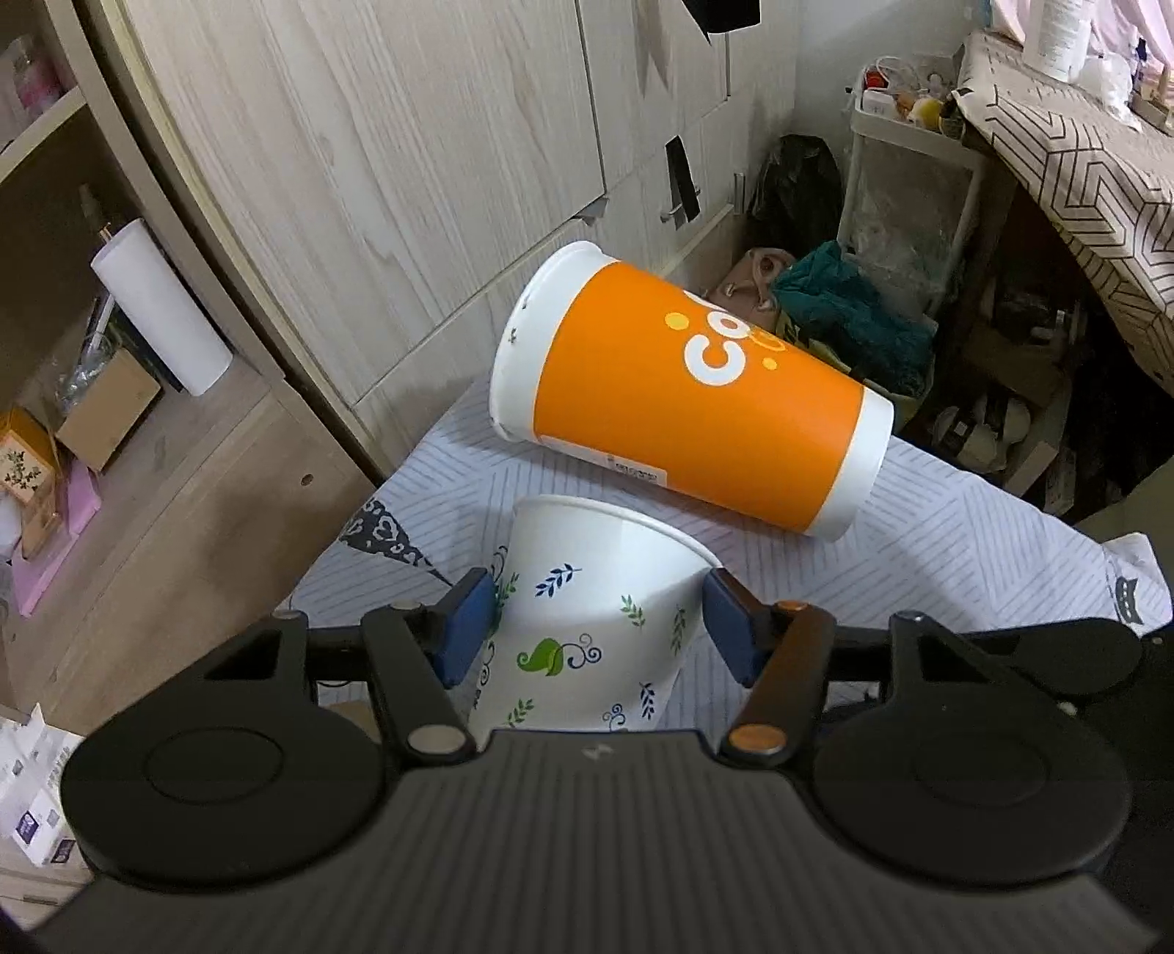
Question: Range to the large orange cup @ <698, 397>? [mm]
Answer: 175 mm

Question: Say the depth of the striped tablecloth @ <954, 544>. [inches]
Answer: 8 in

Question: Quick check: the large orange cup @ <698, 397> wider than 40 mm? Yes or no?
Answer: yes

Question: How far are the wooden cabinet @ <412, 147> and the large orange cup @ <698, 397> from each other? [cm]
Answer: 34 cm

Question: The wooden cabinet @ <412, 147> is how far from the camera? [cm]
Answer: 37 cm

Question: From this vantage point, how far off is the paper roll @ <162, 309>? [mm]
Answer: 352 mm

